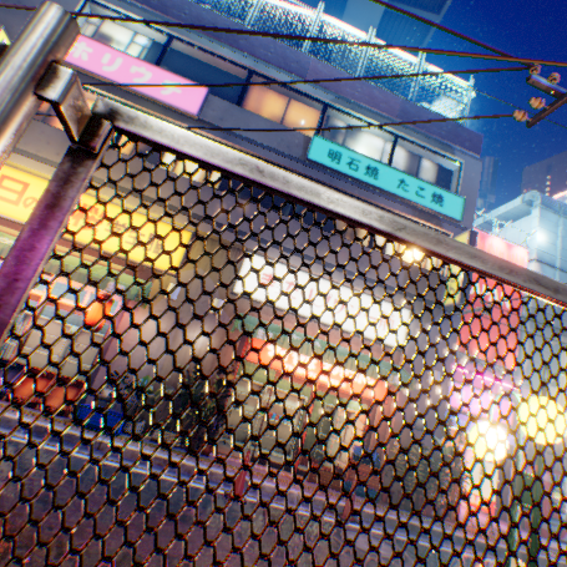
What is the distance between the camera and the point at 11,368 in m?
9.93

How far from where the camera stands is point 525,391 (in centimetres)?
1504

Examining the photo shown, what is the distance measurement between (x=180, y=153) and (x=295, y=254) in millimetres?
10841

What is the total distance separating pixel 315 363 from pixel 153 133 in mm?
10938

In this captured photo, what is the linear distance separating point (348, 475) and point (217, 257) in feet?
22.5

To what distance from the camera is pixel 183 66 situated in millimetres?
13039

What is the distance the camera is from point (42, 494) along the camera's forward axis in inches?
210

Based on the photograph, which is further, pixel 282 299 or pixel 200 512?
pixel 282 299

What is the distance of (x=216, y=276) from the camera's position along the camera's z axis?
11.5 meters

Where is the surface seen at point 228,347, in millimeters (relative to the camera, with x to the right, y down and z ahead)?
(-1483, 1716, 11193)

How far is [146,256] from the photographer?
1.03 meters

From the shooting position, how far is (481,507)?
10792 millimetres

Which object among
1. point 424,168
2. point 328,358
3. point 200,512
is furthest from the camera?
point 424,168

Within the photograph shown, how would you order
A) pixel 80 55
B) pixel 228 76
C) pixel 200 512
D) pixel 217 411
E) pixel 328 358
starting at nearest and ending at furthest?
pixel 217 411 → pixel 200 512 → pixel 328 358 → pixel 80 55 → pixel 228 76

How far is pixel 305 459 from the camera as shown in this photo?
13.1 metres

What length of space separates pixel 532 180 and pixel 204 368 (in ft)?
261

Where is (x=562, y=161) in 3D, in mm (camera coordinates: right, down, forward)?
(50473, -22105, 68620)

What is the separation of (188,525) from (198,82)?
492 inches

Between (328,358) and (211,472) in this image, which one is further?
(328,358)

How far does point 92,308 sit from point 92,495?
5499 mm

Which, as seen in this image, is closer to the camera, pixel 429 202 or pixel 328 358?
pixel 328 358

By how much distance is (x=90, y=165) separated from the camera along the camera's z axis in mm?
1010

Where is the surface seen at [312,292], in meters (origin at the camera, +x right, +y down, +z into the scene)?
(0.88, 0.23, 11.88)
